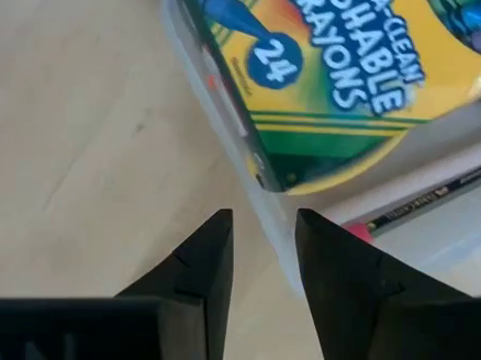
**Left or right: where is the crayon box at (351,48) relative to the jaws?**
Right!

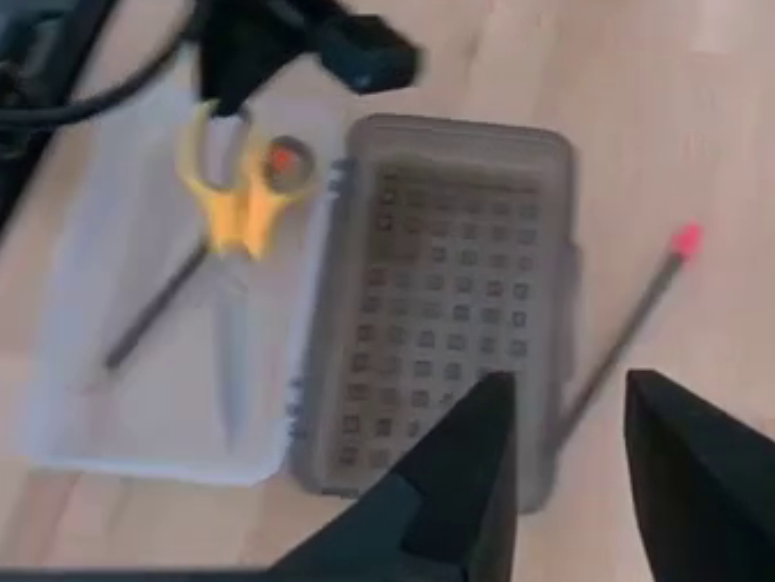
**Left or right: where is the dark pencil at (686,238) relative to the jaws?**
Right!

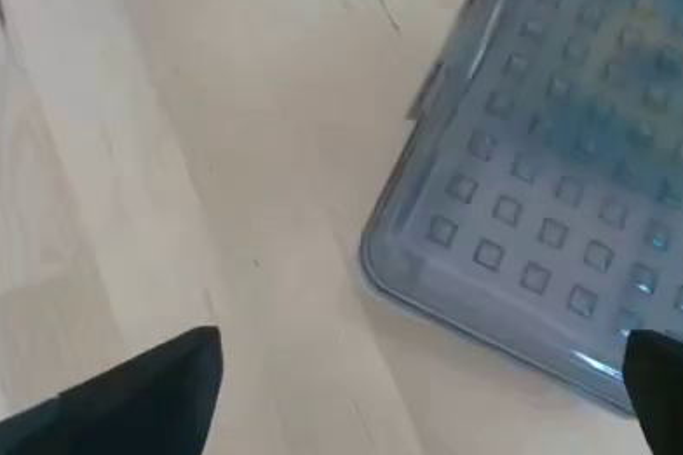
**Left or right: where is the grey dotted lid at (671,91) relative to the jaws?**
Right!

